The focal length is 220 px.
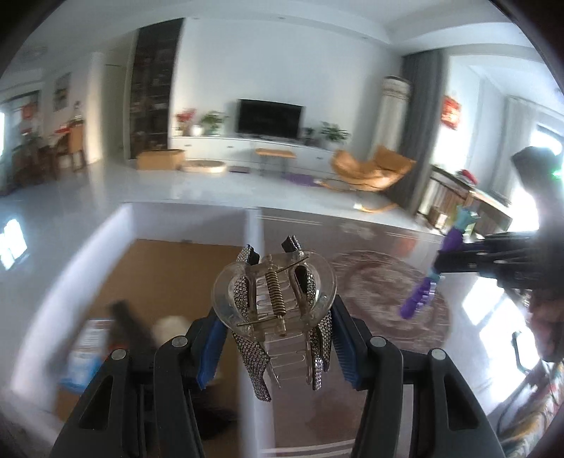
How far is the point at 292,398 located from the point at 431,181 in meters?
2.773

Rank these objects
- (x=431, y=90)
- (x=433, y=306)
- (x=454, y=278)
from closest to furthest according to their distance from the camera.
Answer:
(x=433, y=306), (x=454, y=278), (x=431, y=90)

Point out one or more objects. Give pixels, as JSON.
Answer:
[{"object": "bright windows", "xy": [544, 140]}]

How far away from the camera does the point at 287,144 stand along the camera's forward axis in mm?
2583

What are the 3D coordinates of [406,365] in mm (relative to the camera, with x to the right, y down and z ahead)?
(52, 49, 64)

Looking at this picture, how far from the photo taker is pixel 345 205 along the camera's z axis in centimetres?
211.9

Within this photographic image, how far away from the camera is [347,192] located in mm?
2475

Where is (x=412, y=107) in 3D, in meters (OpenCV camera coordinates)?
(1.775, -1.747, 1.993)

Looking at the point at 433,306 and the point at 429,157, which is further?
the point at 429,157

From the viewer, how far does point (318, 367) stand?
3.86 inches

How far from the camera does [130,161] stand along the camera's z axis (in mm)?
2590

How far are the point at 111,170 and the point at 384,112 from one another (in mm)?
3832

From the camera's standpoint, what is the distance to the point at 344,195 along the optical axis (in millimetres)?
2388

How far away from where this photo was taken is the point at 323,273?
0.099 metres

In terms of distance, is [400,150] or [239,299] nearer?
[239,299]

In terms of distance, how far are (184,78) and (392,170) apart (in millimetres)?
2889

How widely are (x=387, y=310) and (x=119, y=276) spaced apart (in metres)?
0.520

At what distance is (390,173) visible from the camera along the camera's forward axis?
204.8 centimetres
